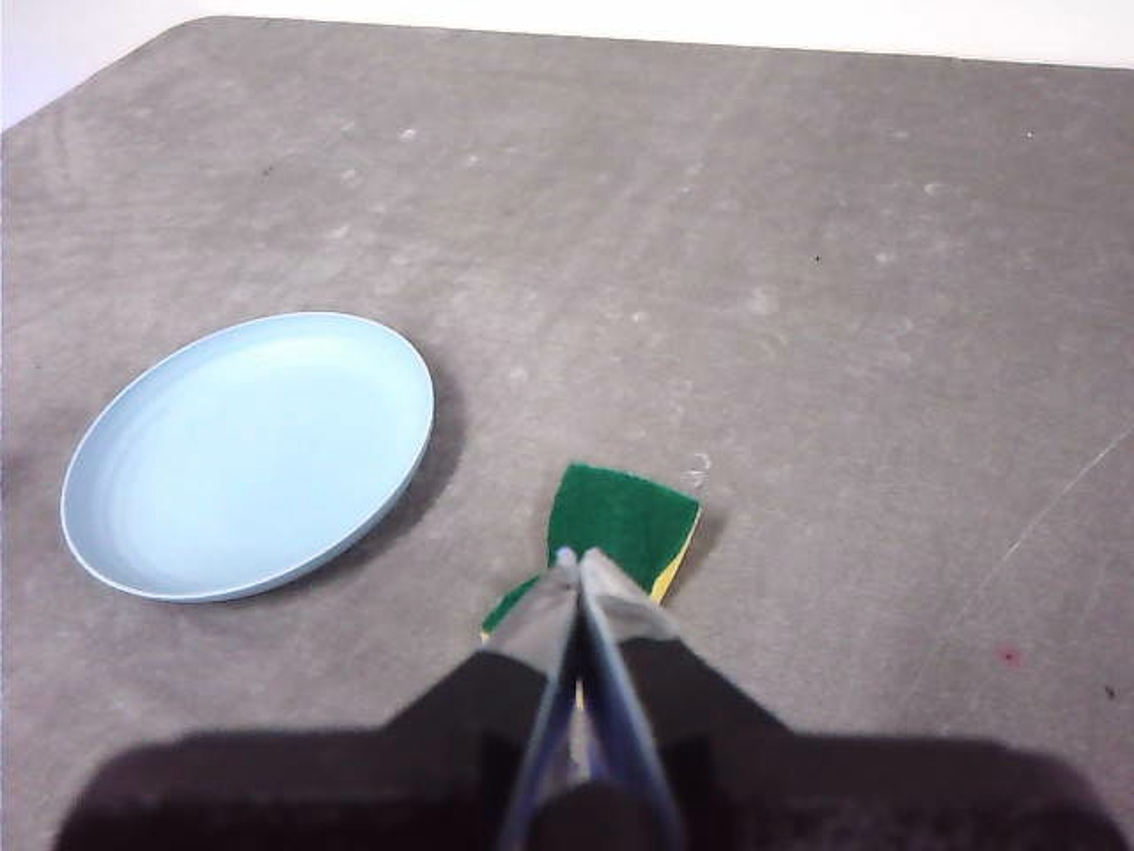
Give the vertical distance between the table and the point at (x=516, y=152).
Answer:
roughly 0.0 cm
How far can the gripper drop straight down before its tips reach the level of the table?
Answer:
roughly 21.6 cm
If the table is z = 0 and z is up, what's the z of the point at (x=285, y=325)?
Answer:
roughly 2.2 cm
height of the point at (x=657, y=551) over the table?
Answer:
roughly 2.7 cm
